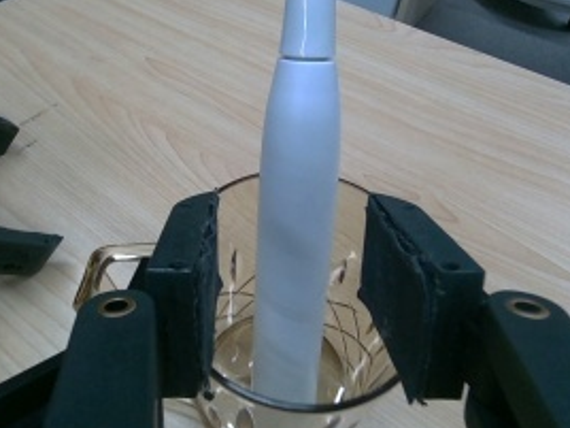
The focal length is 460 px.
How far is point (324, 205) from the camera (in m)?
0.13
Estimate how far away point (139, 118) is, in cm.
32.0
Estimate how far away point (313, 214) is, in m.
0.13
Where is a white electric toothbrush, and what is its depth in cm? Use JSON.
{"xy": [300, 130], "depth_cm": 12.3}
